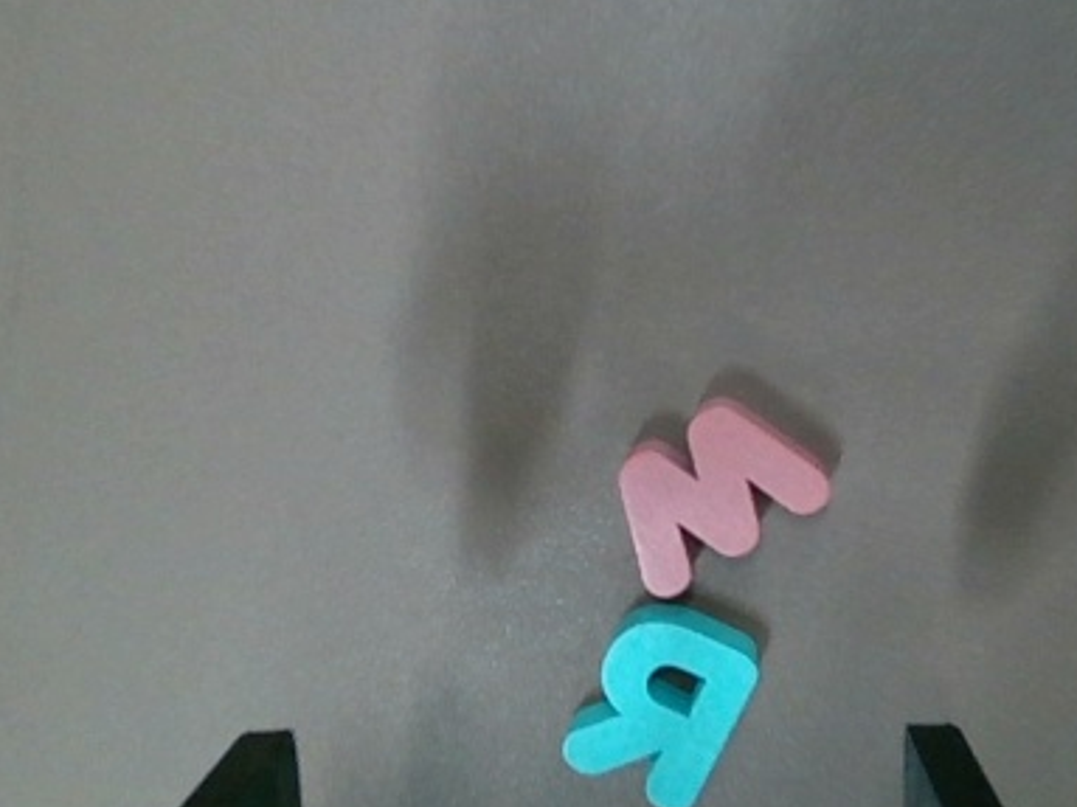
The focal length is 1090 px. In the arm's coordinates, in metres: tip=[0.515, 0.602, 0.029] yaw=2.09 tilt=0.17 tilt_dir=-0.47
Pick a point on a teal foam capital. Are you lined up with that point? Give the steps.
Teal foam capital: at (667, 707)
Going straight down, the gripper lands at: (631, 668)
Gap right in the picture ≈ 0.006 m
Gap up in the picture ≈ -0.007 m
Picture right, in the arm's axes = (cos(yaw), sin(yaw)) = (cos(2.09), sin(2.09)) = (-0.496, 0.868)
Picture up, in the arm's axes = (-sin(yaw), cos(yaw)) = (-0.868, -0.496)
Move = gap right × picture right + gap up × picture up = 0.006 × (-0.496, 0.868) + (-0.007) × (-0.868, -0.496) = (0.003, 0.009) m
Goal = tip + move = (0.515, 0.602) + (0.003, 0.009) = (0.518, 0.611) m
Distance to move = √(0.003² + 0.009²) = 0.009 m
Lined up (within 0.02 m)? 0.009 < 0.02, so yes
